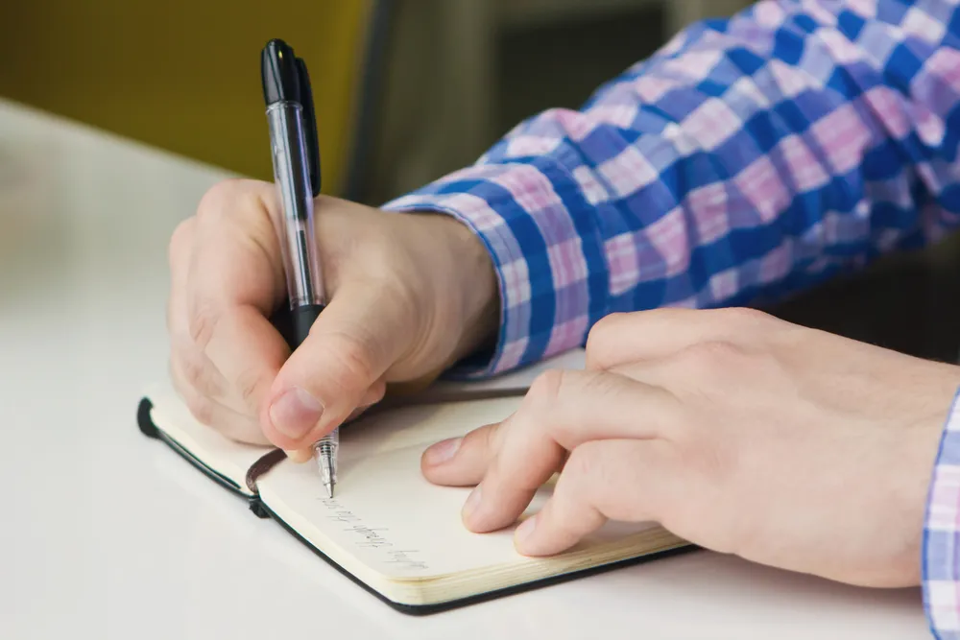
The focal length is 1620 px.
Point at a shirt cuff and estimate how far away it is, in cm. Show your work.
Position in the image: (527, 256)
Edge pixels: (492, 164), (562, 350)
Size in the image = sqrt((562 - 492)**2 + (350 - 164)**2) = 199 px
True size ~ 6.8 cm
Depth = focal length * true size / size in the image = 1620 * 6.8 / 199 = 55.4 cm
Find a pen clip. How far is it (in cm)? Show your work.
Position in the image: (309, 126)
Edge pixels: (301, 59), (317, 195)
Size in the image = sqrt((317 - 301)**2 + (195 - 59)**2) = 137 px
True size ~ 4.3 cm
Depth = focal length * true size / size in the image = 1620 * 4.3 / 137 = 50.8 cm
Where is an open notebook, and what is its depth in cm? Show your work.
Position in the image: (399, 501)
Edge pixels: (142, 428), (687, 547)
Size in the image = sqrt((687 - 142)**2 + (547 - 428)**2) = 558 px
True size ~ 15.1 cm
Depth = focal length * true size / size in the image = 1620 * 15.1 / 558 = 43.8 cm
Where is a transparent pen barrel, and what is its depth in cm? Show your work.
Position in the image: (296, 204)
Edge pixels: (282, 103), (307, 304)
Size in the image = sqrt((307 - 282)**2 + (304 - 103)**2) = 203 px
True size ~ 6.2 cm
Depth = focal length * true size / size in the image = 1620 * 6.2 / 203 = 49.5 cm
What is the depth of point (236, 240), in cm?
49.6
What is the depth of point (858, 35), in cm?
64.8
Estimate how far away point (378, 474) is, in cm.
45.7
